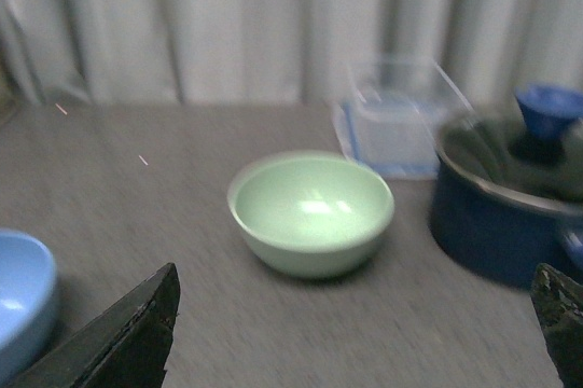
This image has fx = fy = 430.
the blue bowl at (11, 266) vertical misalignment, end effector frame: Down: 0.170 metres.
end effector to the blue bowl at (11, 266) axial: 0.190 metres.
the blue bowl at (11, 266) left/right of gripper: Left.
